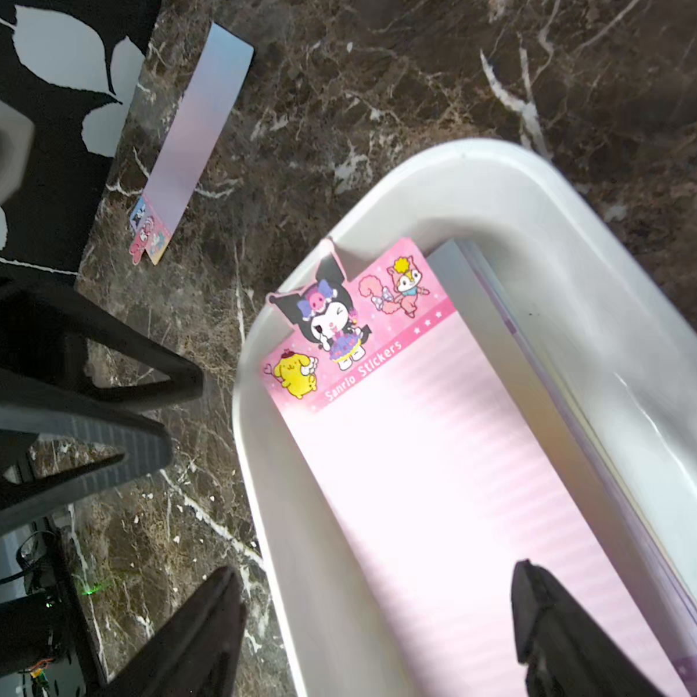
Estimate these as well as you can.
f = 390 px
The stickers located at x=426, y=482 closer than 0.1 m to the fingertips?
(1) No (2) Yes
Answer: (2)
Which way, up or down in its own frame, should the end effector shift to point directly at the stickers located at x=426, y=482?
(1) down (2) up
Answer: (1)
